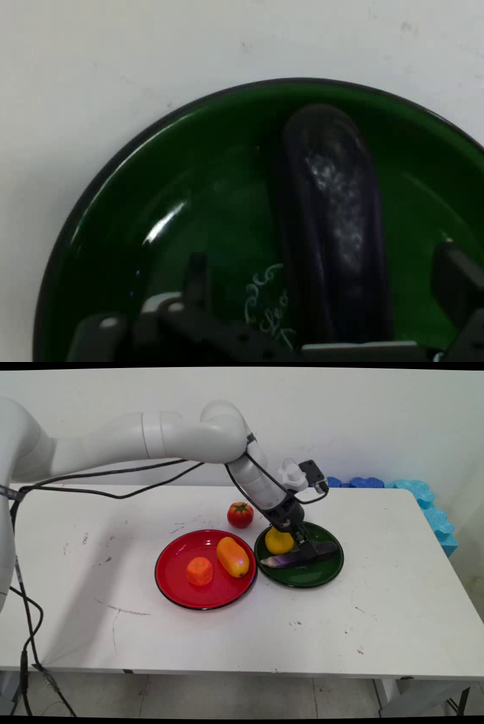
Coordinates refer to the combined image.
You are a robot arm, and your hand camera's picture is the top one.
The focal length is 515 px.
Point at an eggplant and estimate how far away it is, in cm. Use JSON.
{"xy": [338, 230], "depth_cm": 19.2}
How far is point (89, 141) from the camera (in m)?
0.24
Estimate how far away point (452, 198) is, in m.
0.23
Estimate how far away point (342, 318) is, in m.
0.19
